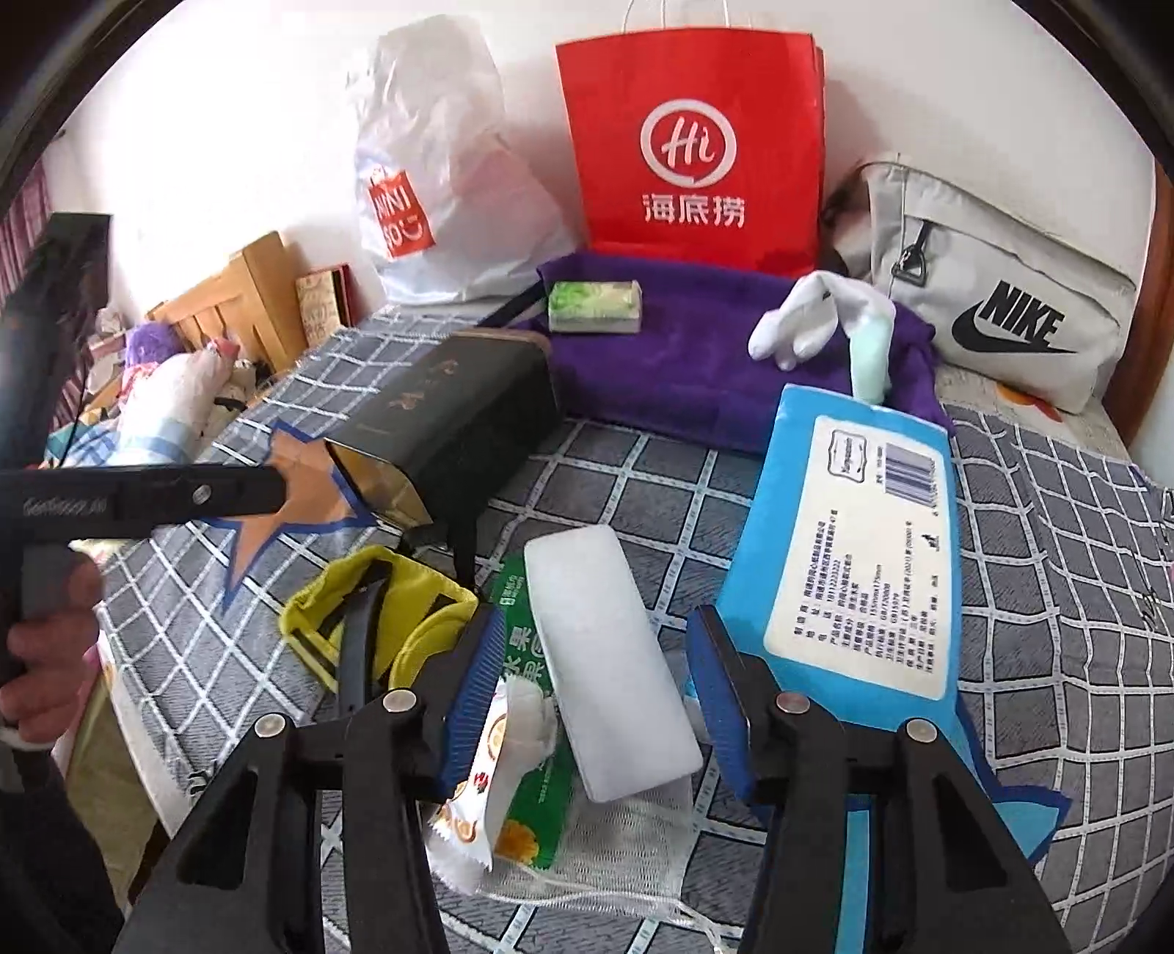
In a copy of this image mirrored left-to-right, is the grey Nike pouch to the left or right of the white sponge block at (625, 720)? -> left
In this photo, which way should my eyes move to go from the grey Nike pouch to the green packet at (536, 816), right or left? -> left
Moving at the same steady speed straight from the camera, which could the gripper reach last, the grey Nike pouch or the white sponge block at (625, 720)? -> the grey Nike pouch
